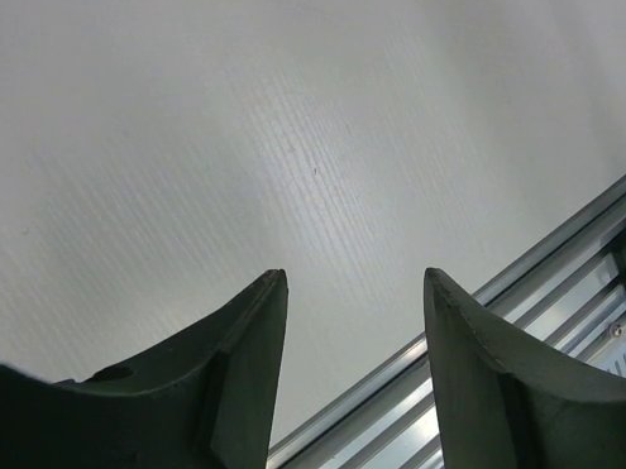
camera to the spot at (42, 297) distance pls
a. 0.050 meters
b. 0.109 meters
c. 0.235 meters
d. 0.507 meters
c.
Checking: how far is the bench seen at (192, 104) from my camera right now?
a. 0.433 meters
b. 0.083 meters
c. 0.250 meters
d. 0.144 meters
c.
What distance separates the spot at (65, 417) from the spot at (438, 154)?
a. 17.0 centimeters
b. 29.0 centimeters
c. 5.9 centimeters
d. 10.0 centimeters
b.
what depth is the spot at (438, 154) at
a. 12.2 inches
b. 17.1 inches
a.
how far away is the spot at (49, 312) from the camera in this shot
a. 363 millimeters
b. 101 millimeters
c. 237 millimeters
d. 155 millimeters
c.
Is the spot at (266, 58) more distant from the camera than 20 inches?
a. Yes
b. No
b.
